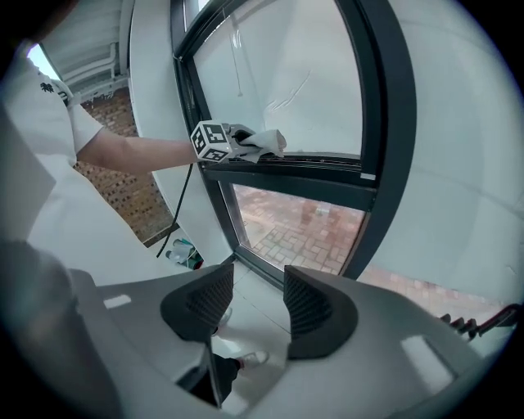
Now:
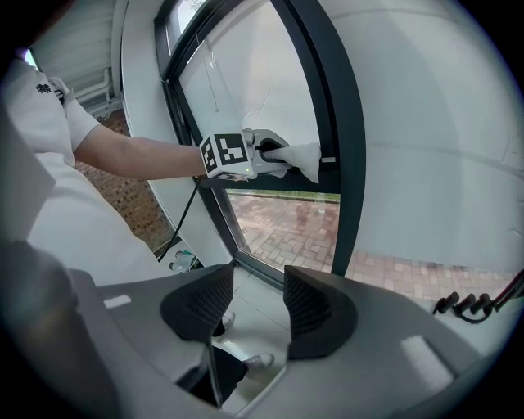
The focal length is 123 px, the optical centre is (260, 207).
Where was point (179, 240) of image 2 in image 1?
[178, 227]
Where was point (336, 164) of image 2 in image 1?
[376, 182]
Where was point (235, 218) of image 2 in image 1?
[239, 213]
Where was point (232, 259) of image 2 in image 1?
[232, 253]
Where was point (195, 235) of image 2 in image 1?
[195, 226]
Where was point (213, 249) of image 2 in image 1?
[213, 242]
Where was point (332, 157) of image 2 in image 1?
[373, 175]
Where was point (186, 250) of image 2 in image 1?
[184, 239]
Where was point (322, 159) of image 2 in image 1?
[360, 175]
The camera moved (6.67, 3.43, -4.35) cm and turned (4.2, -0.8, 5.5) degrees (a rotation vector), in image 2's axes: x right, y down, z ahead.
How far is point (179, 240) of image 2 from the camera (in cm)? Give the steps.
In image 1: (178, 227)
Lens distortion: too large to triangulate
Estimated depth ≈ 175.7 cm
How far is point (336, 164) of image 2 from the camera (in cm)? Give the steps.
In image 1: (376, 182)
Lens distortion: too large to triangulate
Estimated depth ≈ 25.1 cm
